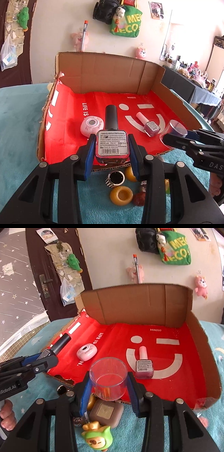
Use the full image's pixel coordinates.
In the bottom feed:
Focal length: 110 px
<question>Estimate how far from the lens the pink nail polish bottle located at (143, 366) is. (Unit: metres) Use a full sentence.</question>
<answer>The distance between the lens and the pink nail polish bottle located at (143, 366) is 0.187 m.</answer>
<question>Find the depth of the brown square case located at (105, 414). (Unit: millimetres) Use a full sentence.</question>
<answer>The range from the camera to the brown square case located at (105, 414) is 132 mm.</answer>
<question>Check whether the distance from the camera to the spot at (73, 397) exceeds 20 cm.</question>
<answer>no</answer>
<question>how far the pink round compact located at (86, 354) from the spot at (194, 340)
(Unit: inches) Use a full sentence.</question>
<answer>The 3D distance between the pink round compact located at (86, 354) and the spot at (194, 340) comes to 10.3 in.</answer>
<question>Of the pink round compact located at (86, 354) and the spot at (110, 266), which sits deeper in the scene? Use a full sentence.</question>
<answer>Looking at the pink round compact located at (86, 354) and the spot at (110, 266), the one further back is the spot at (110, 266).</answer>
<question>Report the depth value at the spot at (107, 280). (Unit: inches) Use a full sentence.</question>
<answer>The estimated depth of the spot at (107, 280) from the camera is 49.2 in.</answer>
